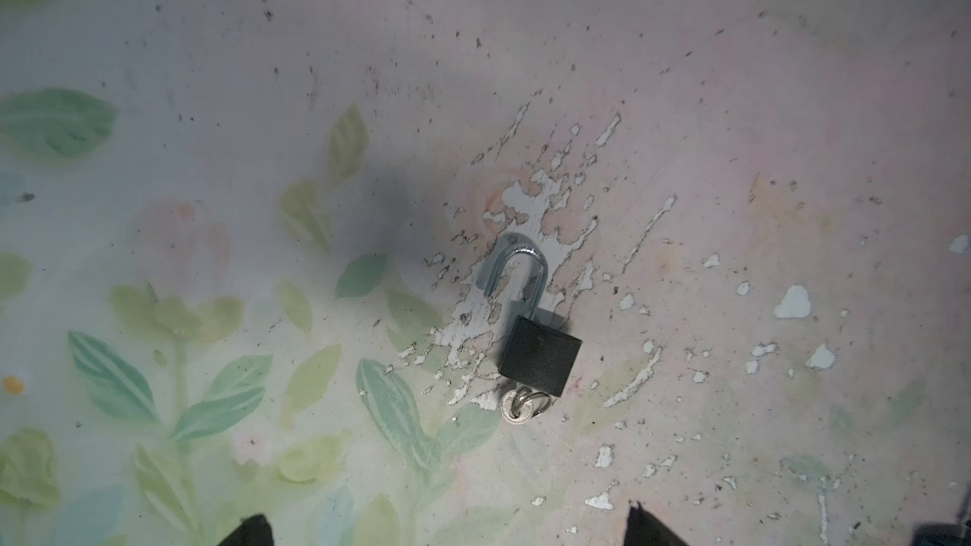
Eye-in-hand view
1. For alignment with the padlock located at (541, 349), would you move the gripper left or right? Answer in a sentence.
To reach the padlock located at (541, 349), the hand has to go right.
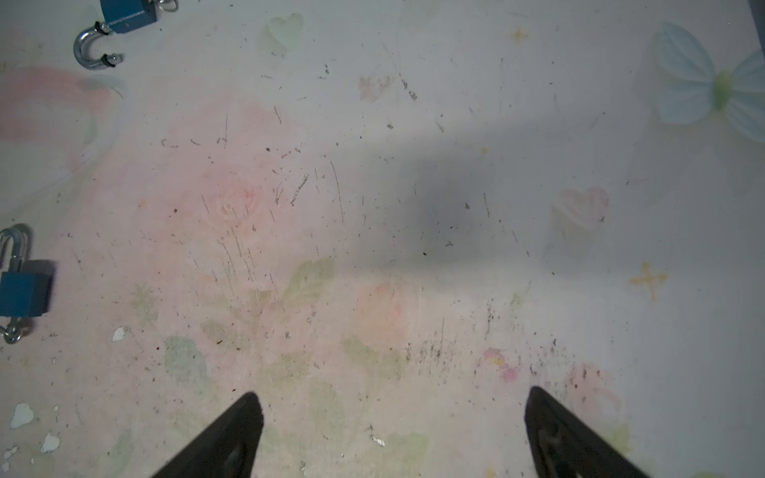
2. For alignment with the blue padlock located at (128, 15), would you move the gripper left or right? Answer in a sentence.
To reach the blue padlock located at (128, 15), the hand has to go left.
